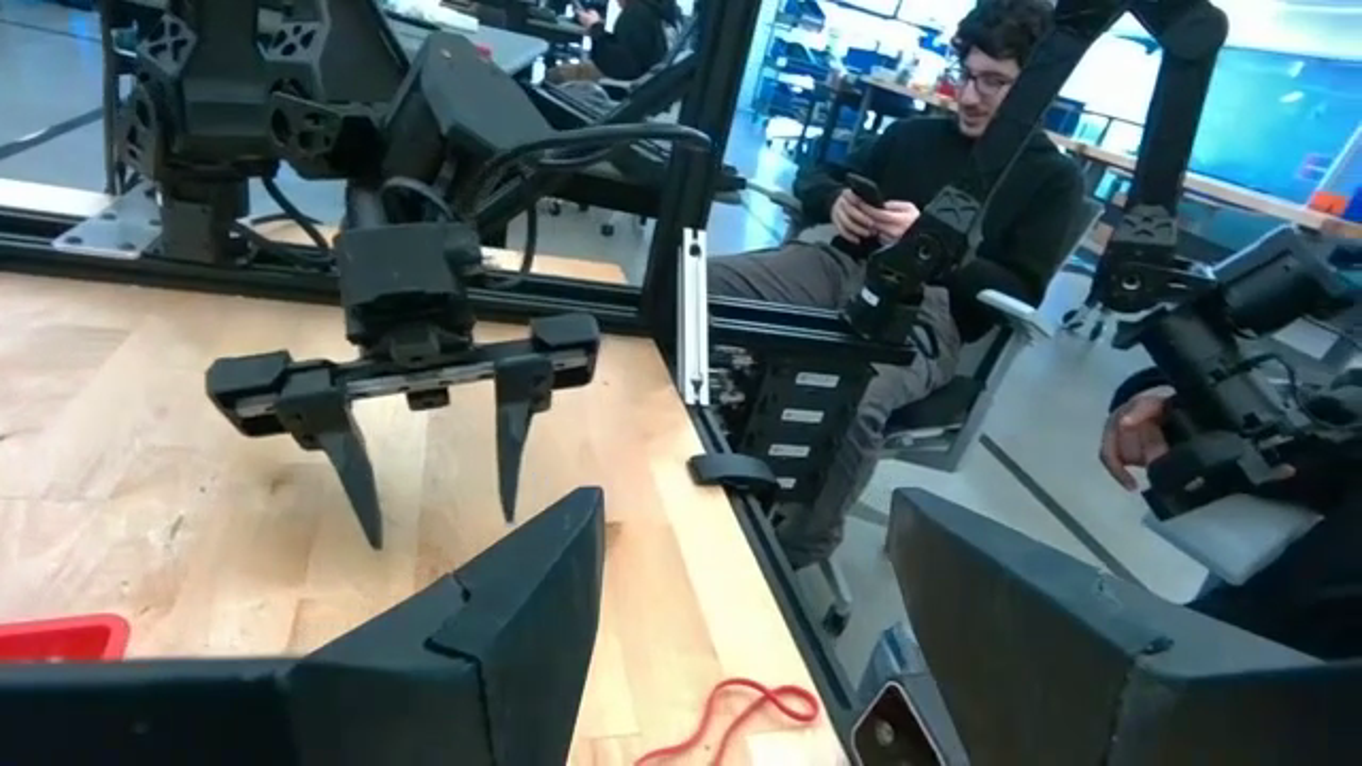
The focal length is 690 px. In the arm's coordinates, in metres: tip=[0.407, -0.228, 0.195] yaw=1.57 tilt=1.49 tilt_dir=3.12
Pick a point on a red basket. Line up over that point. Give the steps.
Red basket: pixel (73, 639)
Where the gripper would land: below the image
Gap right in the image ≈ -0.168 m
Gap up in the image ≈ 0.063 m
Image right, in the arm's axes = (cos(yaw), sin(yaw)) = (cos(1.57), sin(1.57)) = (0.001, 1.000)
Image up, in the arm's axes = (-sin(yaw), cos(yaw)) = (-1.000, 0.001)
Move = gap right × image right + gap up × image up = -0.168 × (0.001, 1.000) + 0.063 × (-1.000, 0.001) = (-0.063, -0.168) m
New position = tip + move = (0.407, -0.228) + (-0.063, -0.168) = (0.344, -0.396) m
Distance to move = √((-0.063)² + (-0.168)²) = 0.179 m
Lined up before the move (within 0.02 m)? 0.179 ≥ 0.02, so no
